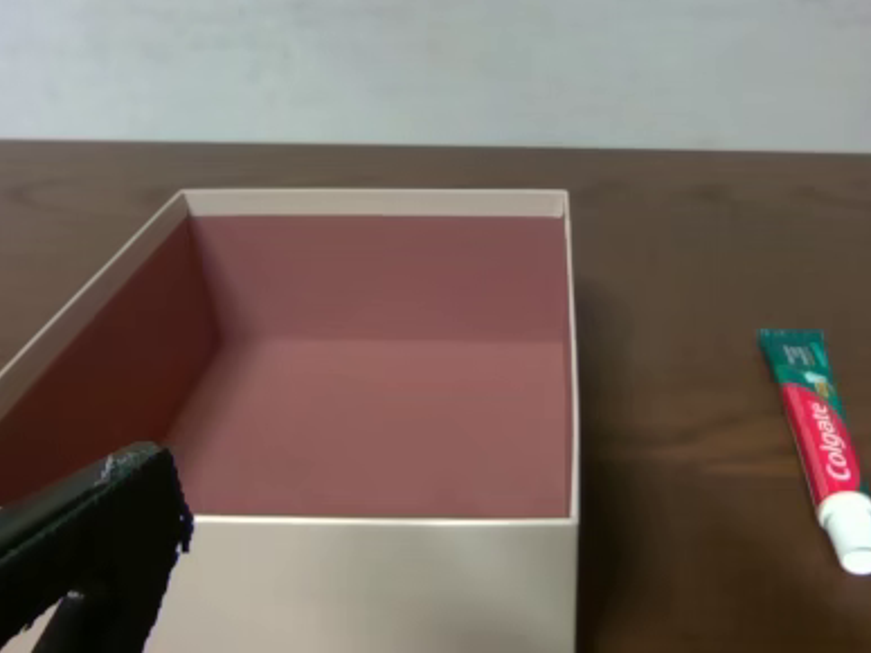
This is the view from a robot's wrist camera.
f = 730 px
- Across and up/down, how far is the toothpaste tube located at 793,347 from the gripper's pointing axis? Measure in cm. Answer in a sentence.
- Aligning the claw with the toothpaste tube located at 793,347 in the tool frame takes 13.7 centimeters right and 13.1 centimeters down.
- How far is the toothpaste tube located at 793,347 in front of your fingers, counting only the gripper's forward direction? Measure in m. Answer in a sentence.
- In the pointing direction, the distance still to close between the jaws and the toothpaste tube located at 793,347 is 0.245 meters.
